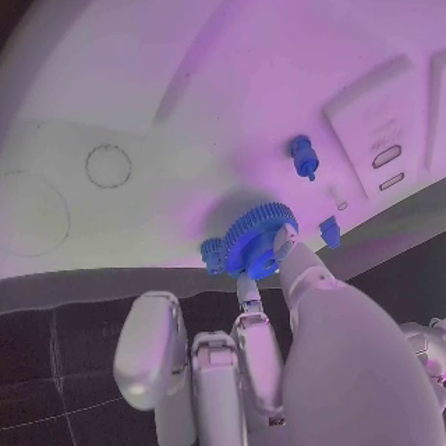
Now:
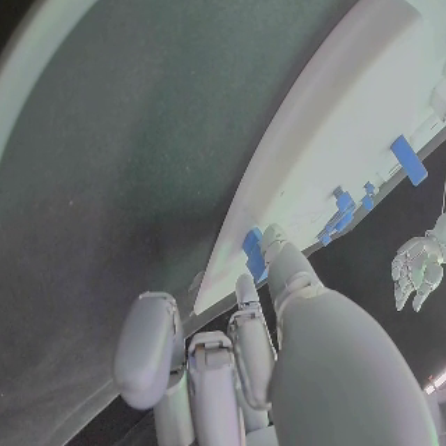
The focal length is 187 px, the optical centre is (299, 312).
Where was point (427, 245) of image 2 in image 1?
[430, 343]
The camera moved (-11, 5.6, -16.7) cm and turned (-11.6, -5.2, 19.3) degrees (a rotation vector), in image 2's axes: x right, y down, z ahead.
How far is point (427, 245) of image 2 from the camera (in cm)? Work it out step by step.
Same point in image 1: (430, 343)
Lens distortion: too large to triangulate
Depth by eye ≈ 31.7 cm
